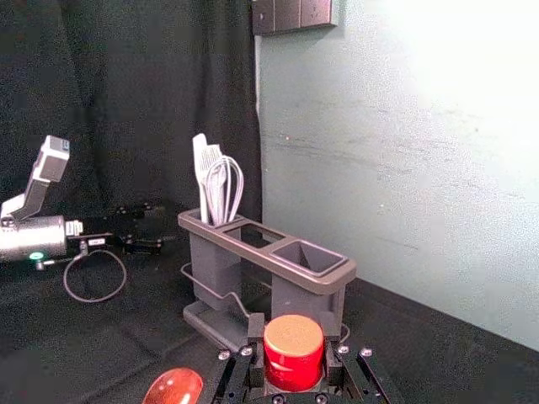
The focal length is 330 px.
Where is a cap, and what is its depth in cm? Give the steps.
Position in the image: (294, 352)
Edges: (264, 353), (323, 353)
Span in the image = 323 − 264 = 59 px
Physical span ≈ 2.4 cm
Depth = focal length × physical span ÷ span in the image = 330 × 2.4 ÷ 59 = 13.4 cm
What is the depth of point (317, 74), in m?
0.888
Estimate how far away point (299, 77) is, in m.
0.930
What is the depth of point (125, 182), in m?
0.948
